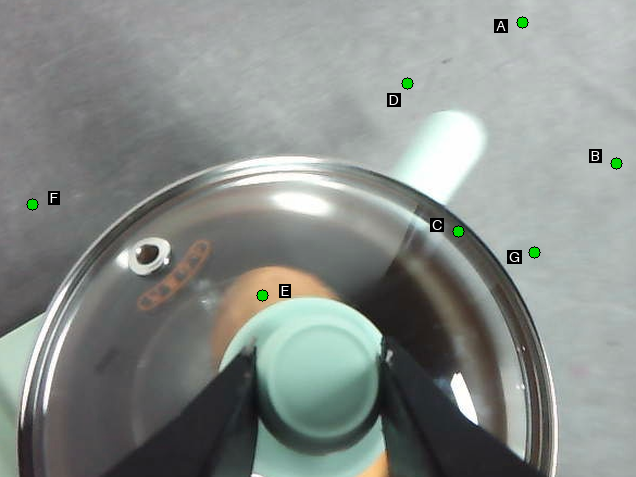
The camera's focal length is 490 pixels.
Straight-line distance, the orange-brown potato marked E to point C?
Around 3.0 in, point to point.
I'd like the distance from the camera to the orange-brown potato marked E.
Around 7.3 in.
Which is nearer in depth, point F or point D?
Point F.
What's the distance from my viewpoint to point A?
Roughly 17.7 in from the viewpoint.
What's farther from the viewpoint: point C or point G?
The farther one is point G.
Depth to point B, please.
Around 16.3 in.
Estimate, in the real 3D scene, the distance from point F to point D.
They're about 11.1 in apart.
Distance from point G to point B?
4.9 in or so.
